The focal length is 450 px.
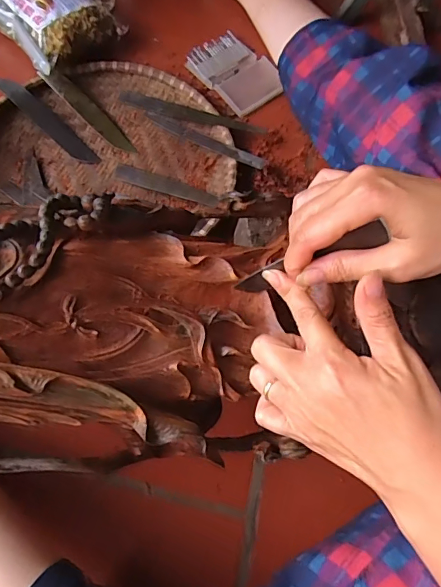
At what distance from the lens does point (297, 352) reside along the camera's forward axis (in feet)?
0.952

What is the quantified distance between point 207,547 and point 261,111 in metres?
0.567

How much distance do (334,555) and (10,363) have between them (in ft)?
0.920

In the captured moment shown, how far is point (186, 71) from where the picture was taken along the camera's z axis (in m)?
0.674

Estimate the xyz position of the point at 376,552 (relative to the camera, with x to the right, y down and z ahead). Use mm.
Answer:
(113, 188, 334)

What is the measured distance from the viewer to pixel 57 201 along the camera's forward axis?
30.2 centimetres

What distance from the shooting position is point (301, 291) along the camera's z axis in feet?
0.985

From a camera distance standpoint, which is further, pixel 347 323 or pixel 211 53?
pixel 211 53

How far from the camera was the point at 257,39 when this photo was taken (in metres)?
0.688

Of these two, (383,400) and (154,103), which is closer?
(383,400)

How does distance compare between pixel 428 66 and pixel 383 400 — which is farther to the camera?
pixel 428 66

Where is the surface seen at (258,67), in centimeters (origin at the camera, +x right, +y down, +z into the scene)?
(5.7, -34.7, 68.1)

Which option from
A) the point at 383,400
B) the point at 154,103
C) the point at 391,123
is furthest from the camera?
the point at 154,103

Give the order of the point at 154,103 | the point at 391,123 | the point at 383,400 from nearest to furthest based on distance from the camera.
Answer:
1. the point at 383,400
2. the point at 391,123
3. the point at 154,103

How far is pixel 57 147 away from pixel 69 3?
0.691 ft

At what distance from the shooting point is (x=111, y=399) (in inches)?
11.55

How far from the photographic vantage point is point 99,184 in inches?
22.92

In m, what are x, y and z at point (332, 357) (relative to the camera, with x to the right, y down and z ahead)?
(0.065, 0.037, 0.266)

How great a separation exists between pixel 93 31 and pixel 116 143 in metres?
0.174

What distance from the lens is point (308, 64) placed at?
0.601 meters

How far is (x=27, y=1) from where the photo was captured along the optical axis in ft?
2.000

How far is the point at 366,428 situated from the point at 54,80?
0.611 metres

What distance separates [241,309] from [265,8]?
56.2cm
